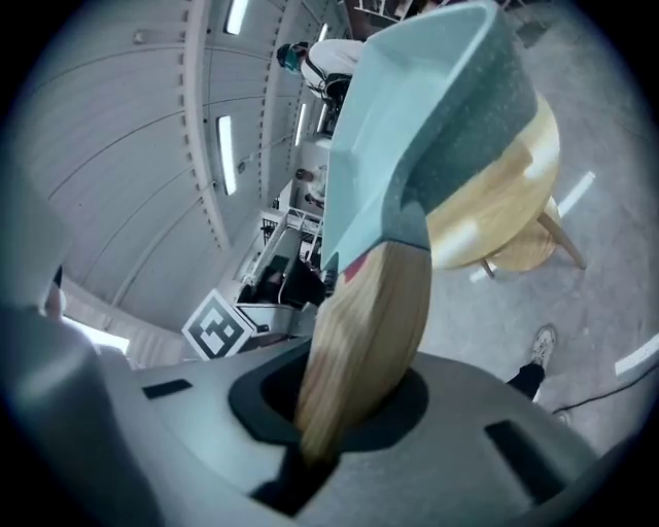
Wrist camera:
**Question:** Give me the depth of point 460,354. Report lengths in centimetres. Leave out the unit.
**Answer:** 70.7

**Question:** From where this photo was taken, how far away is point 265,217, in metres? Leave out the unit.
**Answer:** 4.030

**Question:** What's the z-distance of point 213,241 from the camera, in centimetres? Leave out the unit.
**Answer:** 264.9

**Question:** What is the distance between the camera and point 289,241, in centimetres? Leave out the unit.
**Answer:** 20.1

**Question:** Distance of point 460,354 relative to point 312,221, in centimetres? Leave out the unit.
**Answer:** 391.8

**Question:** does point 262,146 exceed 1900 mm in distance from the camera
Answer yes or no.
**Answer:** Yes.

